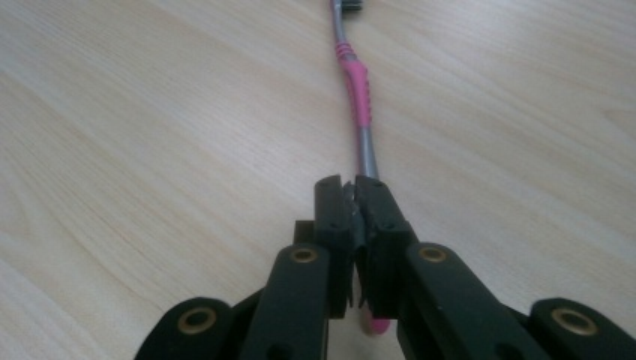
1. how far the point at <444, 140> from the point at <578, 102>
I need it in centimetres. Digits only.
6.6
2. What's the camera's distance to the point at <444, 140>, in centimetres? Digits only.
14.6
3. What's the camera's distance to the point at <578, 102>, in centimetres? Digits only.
15.0
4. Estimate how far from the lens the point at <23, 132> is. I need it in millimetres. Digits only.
162
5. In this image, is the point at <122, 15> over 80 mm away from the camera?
Yes
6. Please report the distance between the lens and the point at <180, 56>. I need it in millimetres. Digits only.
175
